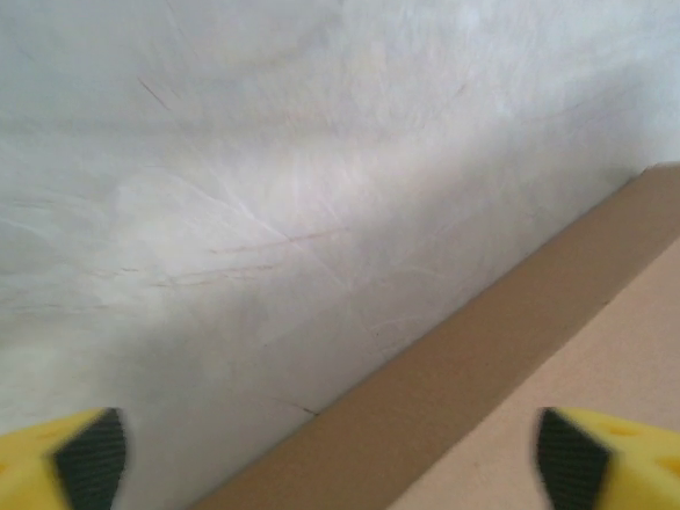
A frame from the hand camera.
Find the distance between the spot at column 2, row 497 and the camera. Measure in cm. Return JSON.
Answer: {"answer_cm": 5.9}
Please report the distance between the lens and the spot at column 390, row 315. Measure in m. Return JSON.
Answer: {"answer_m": 0.163}
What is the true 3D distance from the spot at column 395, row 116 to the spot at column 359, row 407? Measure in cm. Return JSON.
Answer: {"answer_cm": 9.7}
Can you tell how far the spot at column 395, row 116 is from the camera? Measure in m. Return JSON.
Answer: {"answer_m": 0.157}
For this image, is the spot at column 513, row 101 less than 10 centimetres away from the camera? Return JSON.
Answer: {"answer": false}
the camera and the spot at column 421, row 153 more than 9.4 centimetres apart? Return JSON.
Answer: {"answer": true}
